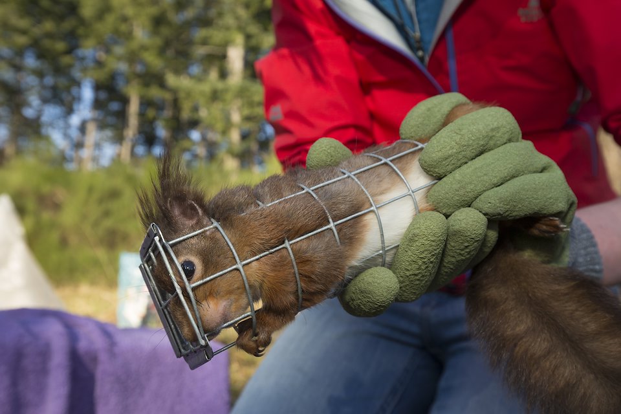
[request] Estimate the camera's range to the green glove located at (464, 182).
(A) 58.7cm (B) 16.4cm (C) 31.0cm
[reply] A
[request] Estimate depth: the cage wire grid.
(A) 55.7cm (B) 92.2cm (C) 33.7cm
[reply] A
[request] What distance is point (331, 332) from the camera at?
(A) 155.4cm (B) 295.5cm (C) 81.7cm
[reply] C
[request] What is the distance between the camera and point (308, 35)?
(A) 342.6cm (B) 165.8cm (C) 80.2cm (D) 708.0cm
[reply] C
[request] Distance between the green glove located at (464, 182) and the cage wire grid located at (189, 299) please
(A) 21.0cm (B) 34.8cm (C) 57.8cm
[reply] A
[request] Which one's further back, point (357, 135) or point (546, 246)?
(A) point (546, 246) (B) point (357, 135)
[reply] B
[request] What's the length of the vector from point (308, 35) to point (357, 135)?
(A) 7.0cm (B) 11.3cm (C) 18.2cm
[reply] B
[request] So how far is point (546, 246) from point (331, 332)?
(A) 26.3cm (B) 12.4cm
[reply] A
